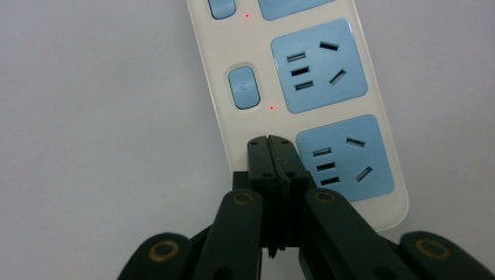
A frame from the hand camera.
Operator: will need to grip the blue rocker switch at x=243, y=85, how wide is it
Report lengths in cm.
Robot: 1.1
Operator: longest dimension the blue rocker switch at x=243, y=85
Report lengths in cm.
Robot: 1.8
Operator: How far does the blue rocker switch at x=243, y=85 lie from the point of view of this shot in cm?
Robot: 11.2
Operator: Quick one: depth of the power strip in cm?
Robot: 10.9
